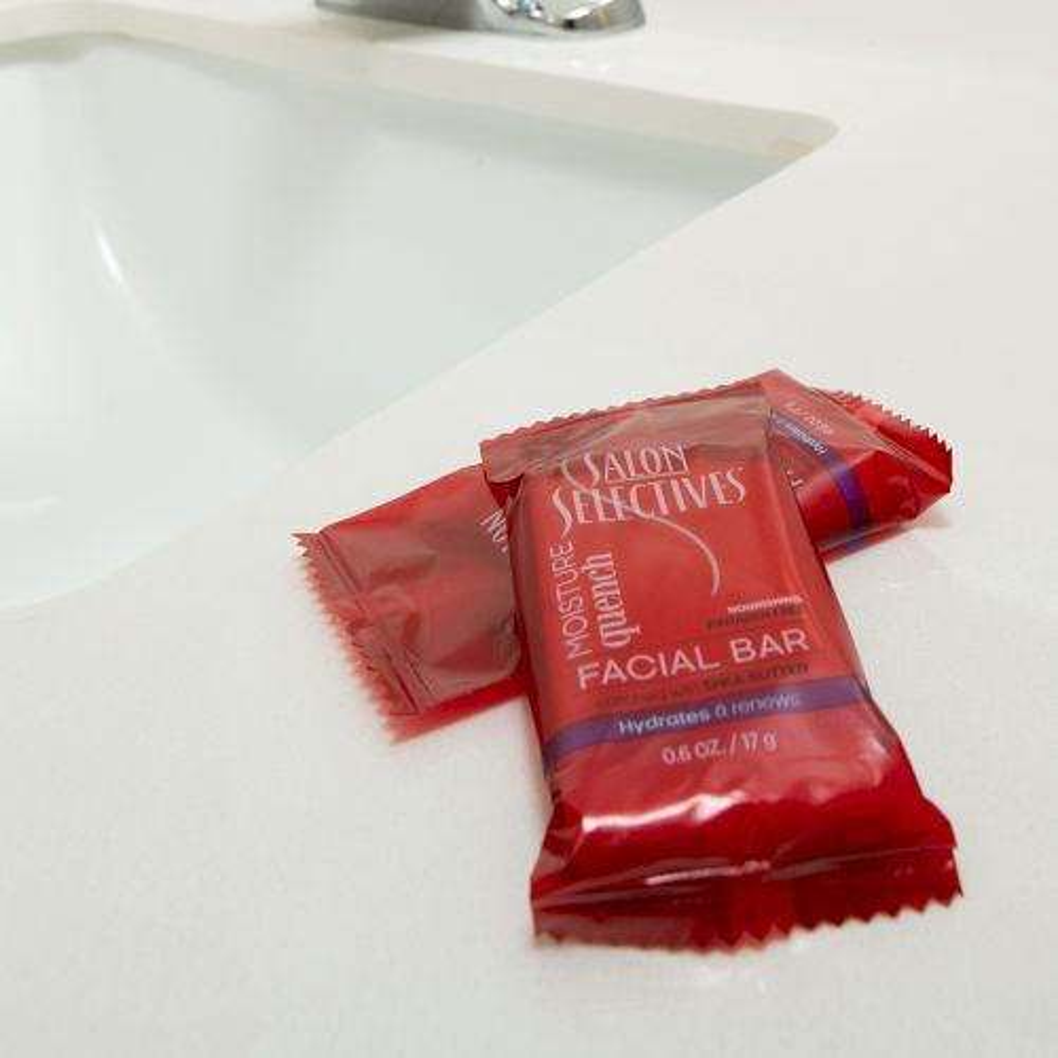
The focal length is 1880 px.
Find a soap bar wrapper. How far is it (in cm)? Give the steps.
Location: (464, 574)
Endpoints: (337, 618), (927, 434)
Apparent size = sqrt((927 - 337)^2 + (618 - 434)^2) = 618 px
True size: about 9.3 cm
Distance = focal length * true size / apparent size = 1880 * 9.3 / 618 = 28.3 cm
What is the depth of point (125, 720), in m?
0.267
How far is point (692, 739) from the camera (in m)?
0.242
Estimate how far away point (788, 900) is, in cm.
23.5
